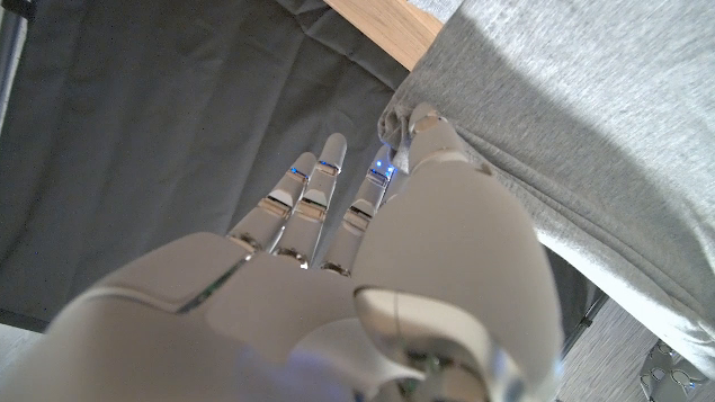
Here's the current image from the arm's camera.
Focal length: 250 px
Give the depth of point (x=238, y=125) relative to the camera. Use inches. 18.9 in
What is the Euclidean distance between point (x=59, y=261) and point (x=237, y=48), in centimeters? 52.8 cm
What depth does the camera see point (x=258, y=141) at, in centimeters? 49.5 cm
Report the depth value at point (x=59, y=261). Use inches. 19.1 in
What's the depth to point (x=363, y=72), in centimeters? 50.2 cm
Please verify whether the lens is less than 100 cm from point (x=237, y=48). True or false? True
